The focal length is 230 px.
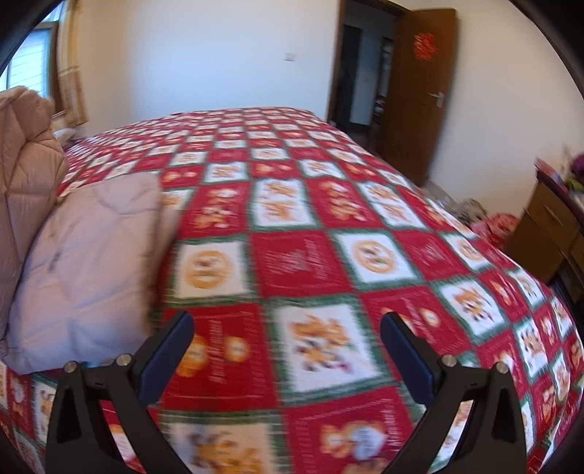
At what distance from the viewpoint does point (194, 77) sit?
1448 mm

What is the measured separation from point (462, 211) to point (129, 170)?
6.372 feet

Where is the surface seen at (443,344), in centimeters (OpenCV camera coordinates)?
(16.4, 9.9, 17.4)

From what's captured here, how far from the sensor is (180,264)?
23.4cm

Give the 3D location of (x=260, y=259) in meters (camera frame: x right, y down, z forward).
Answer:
(-0.029, 0.012, 0.252)

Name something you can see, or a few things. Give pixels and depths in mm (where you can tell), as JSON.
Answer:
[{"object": "brown wooden door", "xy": [420, 83], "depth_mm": 1407}, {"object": "red paper decoration", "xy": [422, 46]}, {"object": "white wall", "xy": [203, 54]}, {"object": "wooden dresser", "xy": [547, 229]}]

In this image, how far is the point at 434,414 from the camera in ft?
0.132

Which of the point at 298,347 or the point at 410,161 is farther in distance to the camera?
the point at 410,161

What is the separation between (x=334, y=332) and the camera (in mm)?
191

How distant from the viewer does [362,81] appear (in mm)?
2900

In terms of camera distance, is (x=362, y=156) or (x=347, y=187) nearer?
(x=347, y=187)

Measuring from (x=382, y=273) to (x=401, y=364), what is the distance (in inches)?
7.16

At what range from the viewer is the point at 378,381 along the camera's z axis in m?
0.155

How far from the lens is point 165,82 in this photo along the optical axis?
138.6 cm

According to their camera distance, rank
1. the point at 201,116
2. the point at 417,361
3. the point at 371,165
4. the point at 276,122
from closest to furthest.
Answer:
the point at 417,361
the point at 371,165
the point at 276,122
the point at 201,116

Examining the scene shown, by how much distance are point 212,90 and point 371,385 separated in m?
2.253

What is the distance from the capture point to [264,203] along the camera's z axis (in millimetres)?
335

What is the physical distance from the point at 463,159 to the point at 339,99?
8.017 ft
